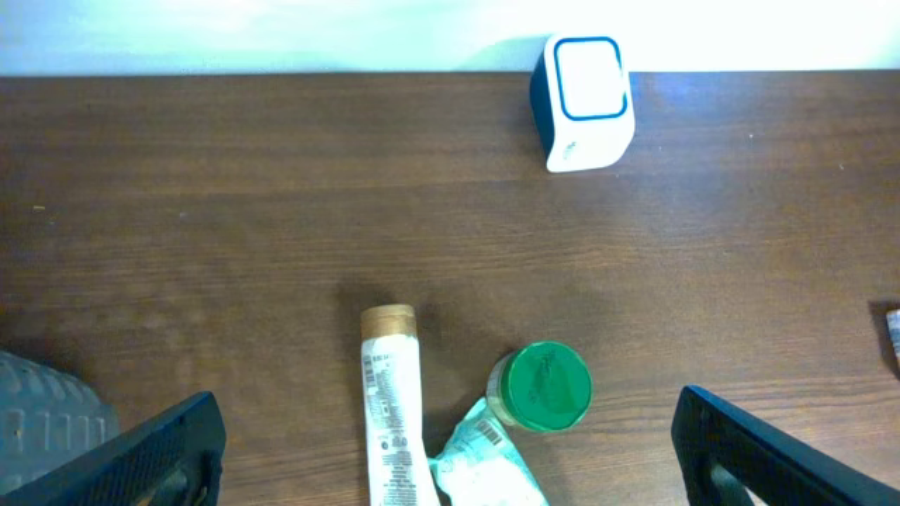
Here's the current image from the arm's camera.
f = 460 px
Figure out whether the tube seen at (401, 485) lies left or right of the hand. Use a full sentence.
From the hand's current position, the tube seen at (401, 485) is to the left.
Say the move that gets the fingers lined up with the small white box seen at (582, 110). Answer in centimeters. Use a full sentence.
The lateral and vertical move bringing the gripper in line with the small white box seen at (582, 110) is 13.0 centimetres right and 0.1 centimetres up.
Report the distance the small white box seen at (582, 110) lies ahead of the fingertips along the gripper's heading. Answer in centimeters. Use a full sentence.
The approach-axis offset between the TCP and the small white box seen at (582, 110) is 40.4 centimetres.
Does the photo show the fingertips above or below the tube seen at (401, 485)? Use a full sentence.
In the photo, the fingertips are above the tube seen at (401, 485).
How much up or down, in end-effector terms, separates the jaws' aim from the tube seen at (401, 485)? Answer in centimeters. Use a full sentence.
In the end effector's frame, the tube seen at (401, 485)'s up/down displacement from the approach line is 23.9 centimetres down.
